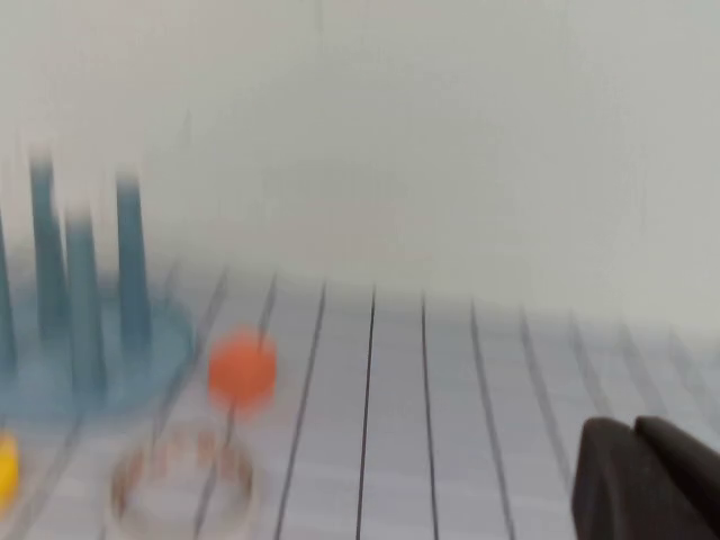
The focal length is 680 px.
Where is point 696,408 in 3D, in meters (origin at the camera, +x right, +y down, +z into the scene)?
(0.290, 0.110, 0.575)

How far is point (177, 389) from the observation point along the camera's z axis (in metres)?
0.515

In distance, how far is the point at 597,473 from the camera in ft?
0.331

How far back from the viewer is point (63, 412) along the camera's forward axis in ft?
1.557

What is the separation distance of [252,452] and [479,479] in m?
0.158

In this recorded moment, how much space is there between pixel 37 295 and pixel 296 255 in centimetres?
23.3

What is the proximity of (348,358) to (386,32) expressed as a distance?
0.910 feet

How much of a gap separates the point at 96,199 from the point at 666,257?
546mm

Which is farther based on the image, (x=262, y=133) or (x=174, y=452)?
(x=262, y=133)

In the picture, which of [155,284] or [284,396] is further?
[155,284]

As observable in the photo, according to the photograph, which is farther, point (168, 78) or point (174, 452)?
point (168, 78)

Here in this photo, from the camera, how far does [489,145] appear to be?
2.008 feet

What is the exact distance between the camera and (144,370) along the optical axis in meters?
0.525

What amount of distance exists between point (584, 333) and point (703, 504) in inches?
23.74

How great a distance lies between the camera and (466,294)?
2.220ft

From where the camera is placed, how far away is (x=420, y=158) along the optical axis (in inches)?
24.44

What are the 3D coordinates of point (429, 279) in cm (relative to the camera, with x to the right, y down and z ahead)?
(7.8, 0.2, 67.2)

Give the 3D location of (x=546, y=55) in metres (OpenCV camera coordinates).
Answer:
(0.164, -0.187, 0.576)

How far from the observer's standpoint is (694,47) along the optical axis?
56.8 centimetres

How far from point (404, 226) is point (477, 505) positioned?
284mm

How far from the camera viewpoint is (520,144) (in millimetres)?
611
